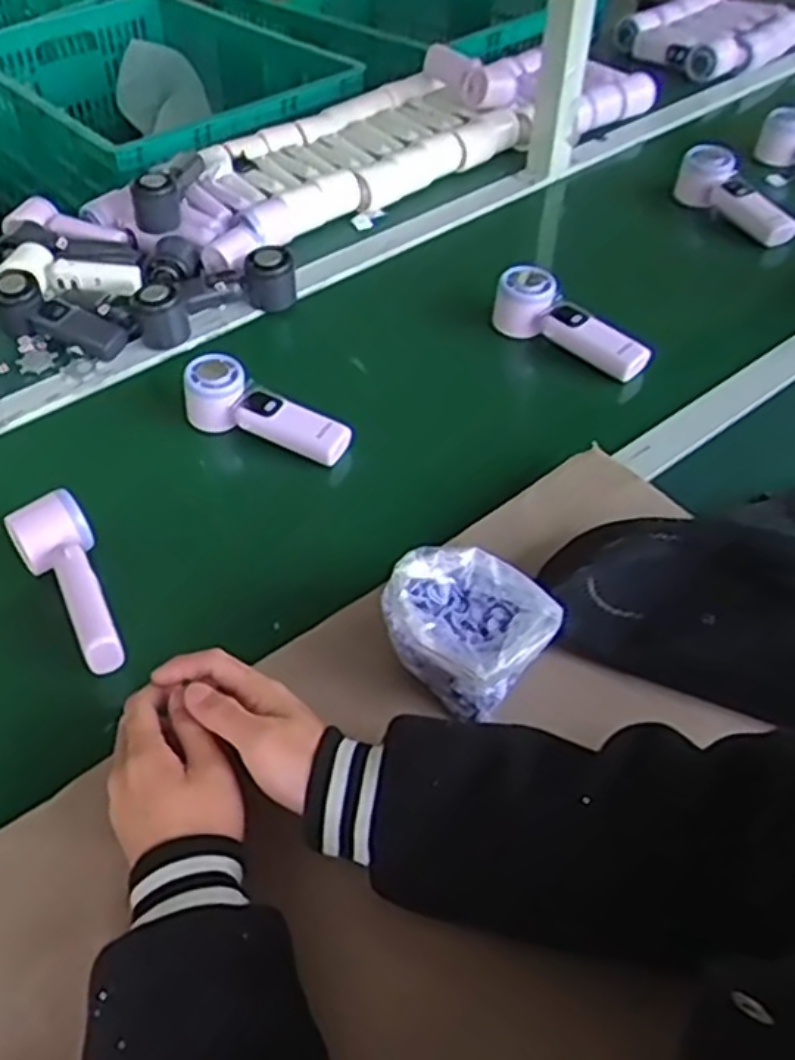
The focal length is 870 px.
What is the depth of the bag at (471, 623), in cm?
60.1
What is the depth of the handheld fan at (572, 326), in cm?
91.0
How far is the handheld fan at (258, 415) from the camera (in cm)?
81.6
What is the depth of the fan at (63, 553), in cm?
67.4
